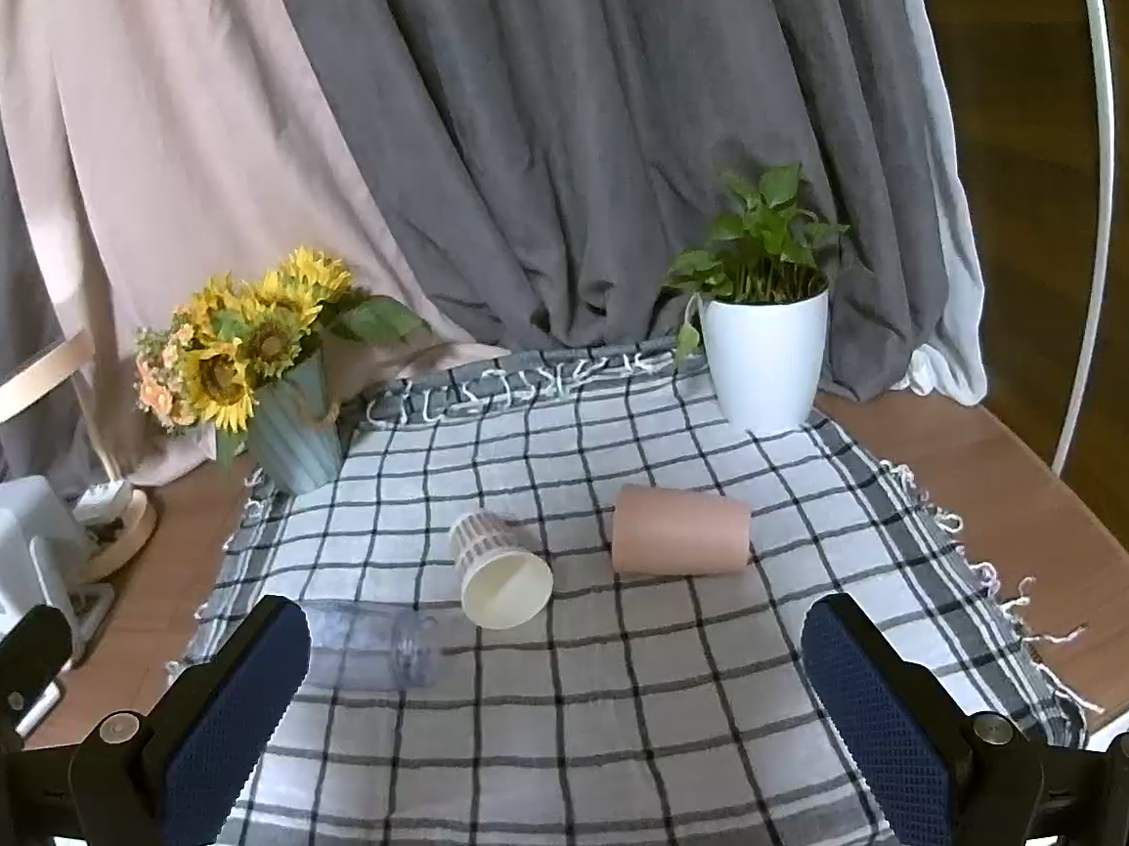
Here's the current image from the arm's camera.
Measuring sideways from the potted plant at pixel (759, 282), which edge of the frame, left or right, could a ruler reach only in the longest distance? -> Left
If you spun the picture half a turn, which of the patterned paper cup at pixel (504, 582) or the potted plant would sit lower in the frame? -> The potted plant
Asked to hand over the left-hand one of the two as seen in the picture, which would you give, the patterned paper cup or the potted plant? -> The patterned paper cup
